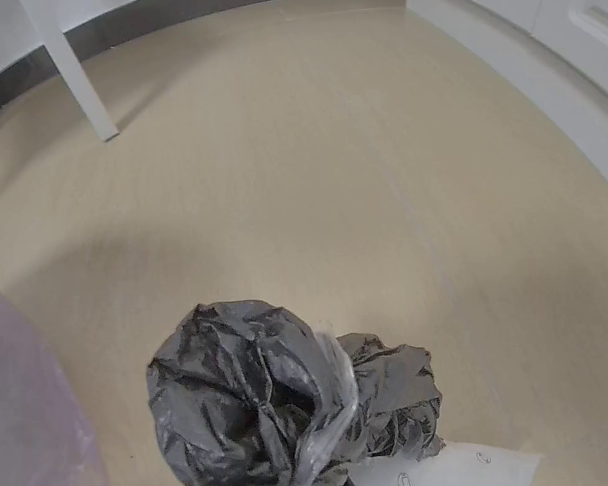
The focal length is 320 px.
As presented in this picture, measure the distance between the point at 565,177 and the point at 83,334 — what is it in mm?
513

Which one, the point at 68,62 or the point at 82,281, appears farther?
the point at 68,62

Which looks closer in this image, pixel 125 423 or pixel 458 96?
pixel 125 423

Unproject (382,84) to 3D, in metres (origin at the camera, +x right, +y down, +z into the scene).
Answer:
(0.105, -0.219, 0.420)

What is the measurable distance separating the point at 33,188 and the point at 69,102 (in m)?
0.28

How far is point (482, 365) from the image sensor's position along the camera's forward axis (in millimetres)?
194

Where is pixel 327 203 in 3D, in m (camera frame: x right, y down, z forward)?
(0.021, -0.037, 0.295)

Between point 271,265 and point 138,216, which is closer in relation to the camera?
point 271,265

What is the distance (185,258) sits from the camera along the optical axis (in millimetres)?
276

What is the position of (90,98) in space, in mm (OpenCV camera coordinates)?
(-282, -204, 375)

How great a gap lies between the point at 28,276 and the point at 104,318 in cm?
14.5

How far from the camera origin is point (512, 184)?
29.3cm

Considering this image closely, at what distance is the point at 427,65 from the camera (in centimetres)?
45.2

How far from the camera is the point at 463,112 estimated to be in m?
0.37

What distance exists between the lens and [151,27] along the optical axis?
713 mm

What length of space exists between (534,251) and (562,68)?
0.26m

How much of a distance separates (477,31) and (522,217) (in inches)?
14.88

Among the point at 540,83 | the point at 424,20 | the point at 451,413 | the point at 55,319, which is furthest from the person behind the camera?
the point at 424,20

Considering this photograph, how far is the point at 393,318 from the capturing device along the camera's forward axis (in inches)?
8.75

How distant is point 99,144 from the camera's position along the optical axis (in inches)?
16.54

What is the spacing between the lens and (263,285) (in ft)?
0.82

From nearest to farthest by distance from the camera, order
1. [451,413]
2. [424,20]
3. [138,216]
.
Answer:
1. [451,413]
2. [138,216]
3. [424,20]

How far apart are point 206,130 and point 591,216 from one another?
44.5cm
